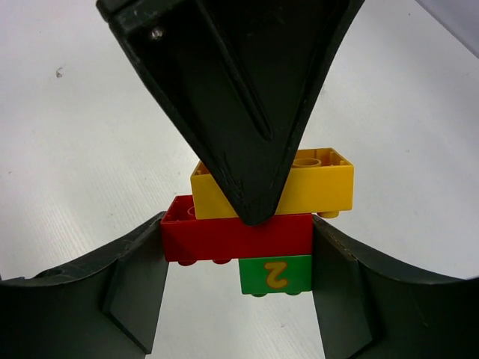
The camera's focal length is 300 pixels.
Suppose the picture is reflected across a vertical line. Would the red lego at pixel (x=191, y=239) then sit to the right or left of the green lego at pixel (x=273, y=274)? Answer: right
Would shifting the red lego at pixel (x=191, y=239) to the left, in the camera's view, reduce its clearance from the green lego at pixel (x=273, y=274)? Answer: no
